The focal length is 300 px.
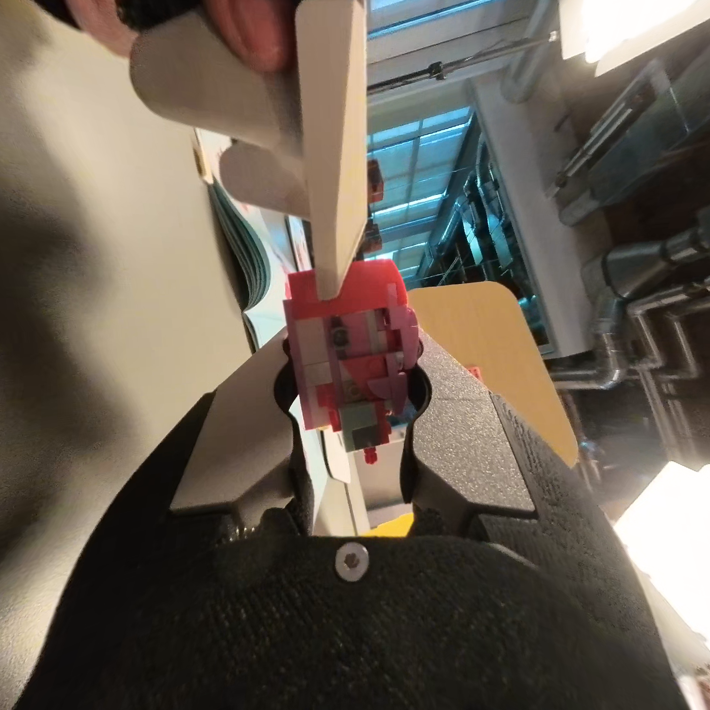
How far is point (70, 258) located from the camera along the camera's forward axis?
3.92 inches

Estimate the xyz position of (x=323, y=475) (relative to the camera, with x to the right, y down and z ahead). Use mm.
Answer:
(-37, 140, 347)

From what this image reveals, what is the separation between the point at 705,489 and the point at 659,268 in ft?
7.600

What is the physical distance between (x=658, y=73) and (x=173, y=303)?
317.0 centimetres

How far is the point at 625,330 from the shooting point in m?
2.548

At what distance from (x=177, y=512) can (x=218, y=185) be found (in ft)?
0.787

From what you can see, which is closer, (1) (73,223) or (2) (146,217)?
(1) (73,223)

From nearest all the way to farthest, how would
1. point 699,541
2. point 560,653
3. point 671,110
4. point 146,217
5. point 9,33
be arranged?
point 560,653, point 9,33, point 146,217, point 699,541, point 671,110

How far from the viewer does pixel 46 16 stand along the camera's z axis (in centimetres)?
11.3

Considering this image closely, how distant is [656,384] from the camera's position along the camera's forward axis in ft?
8.167

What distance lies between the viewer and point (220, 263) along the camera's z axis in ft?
0.702

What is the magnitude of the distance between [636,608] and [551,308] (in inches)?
129.01

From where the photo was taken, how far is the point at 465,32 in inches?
114.33

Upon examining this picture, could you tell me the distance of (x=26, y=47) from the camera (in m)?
0.102

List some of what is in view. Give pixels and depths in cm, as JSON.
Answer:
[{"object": "model", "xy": [345, 357], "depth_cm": 10.4}, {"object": "tan board", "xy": [480, 345], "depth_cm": 51.0}]

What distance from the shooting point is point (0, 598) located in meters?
0.065

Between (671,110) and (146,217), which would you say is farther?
(671,110)

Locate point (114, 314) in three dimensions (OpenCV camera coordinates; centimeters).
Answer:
(-9.0, -1.5, 11.2)
